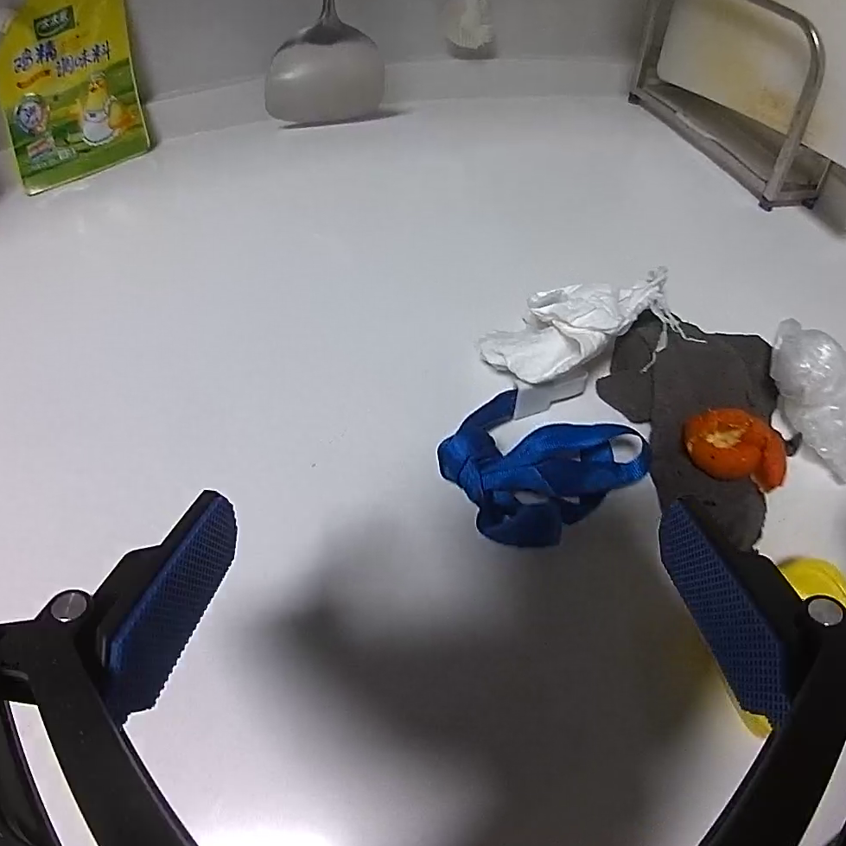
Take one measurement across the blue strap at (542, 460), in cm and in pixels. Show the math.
Actual size ≈ 6.2 cm
Opposite edges: (495, 397), (585, 517)
Size in the image = √((585 - 495)² + (517 - 397)²) = 150 px
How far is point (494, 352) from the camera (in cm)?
23.3
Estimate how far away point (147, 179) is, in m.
0.353
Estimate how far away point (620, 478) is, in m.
0.194
